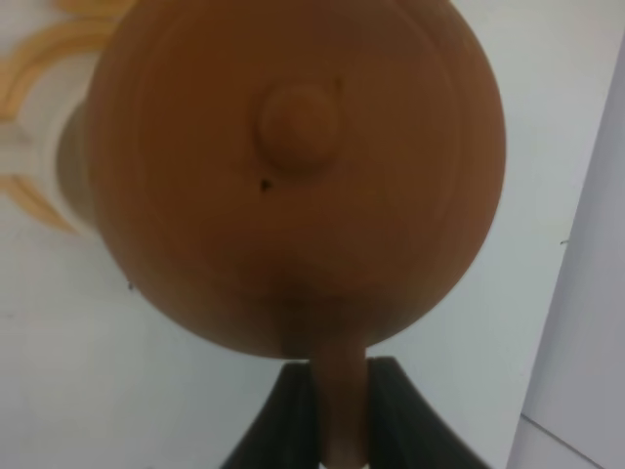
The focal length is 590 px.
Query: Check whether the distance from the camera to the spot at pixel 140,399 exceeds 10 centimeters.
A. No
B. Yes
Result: B
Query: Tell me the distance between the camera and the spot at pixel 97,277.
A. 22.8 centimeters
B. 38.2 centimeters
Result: A
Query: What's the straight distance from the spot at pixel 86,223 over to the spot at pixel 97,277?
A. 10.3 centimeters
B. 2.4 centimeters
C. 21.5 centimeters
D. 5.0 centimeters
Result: D
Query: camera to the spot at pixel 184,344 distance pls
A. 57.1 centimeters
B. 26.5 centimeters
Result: B
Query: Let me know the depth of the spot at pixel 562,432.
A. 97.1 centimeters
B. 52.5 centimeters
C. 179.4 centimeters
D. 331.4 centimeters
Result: B
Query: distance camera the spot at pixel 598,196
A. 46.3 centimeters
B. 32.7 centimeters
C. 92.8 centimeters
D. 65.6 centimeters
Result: A
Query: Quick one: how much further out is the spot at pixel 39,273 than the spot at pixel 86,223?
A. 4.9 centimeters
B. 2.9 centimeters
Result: B
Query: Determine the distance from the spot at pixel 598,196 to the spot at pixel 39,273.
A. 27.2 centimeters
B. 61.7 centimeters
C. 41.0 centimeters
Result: C
